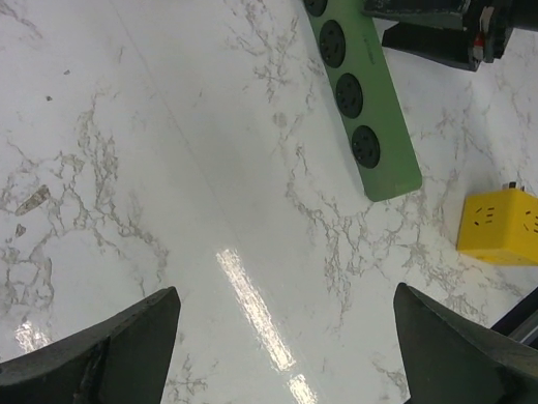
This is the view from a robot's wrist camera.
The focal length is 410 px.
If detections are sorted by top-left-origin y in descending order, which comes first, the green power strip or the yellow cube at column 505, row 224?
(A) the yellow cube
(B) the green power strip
A
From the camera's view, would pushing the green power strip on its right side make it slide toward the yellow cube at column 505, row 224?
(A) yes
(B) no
B
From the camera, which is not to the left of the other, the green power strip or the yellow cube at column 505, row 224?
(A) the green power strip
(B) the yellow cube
B
